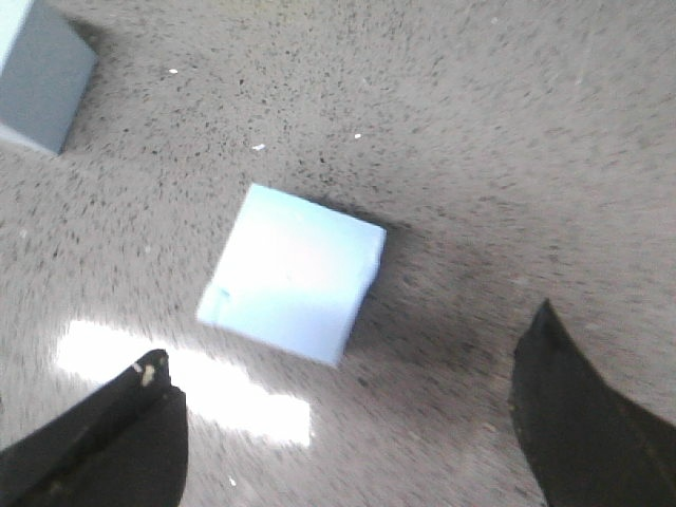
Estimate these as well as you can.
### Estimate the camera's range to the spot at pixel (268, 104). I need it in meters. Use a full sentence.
The z-distance from the camera to the spot at pixel (268, 104) is 0.281 m.

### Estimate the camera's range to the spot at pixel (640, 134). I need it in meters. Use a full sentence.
The z-distance from the camera to the spot at pixel (640, 134) is 0.282 m.

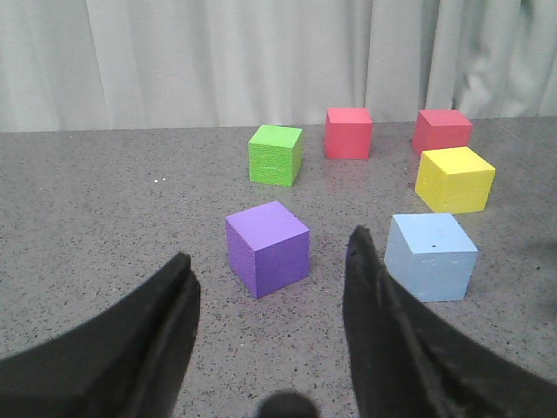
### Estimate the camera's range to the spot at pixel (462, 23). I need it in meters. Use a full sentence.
The z-distance from the camera to the spot at pixel (462, 23) is 0.703 m.

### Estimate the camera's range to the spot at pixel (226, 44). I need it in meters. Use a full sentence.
The z-distance from the camera to the spot at pixel (226, 44) is 0.683 m.

